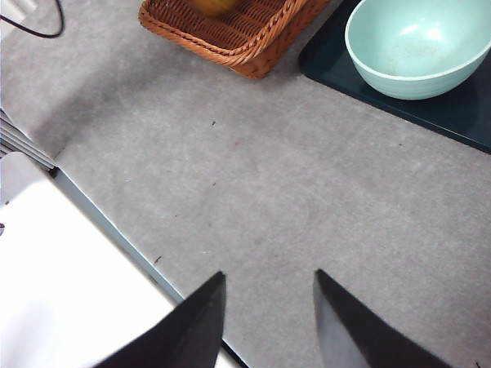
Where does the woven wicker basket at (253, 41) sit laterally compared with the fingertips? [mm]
14 left
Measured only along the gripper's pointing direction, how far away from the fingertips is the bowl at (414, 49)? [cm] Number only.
27.9
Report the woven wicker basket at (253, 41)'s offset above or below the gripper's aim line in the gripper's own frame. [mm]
81 up
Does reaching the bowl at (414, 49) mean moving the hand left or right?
right
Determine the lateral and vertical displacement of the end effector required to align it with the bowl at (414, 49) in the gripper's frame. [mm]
141 right, then 74 up
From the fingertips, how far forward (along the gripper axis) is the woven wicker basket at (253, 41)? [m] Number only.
0.273
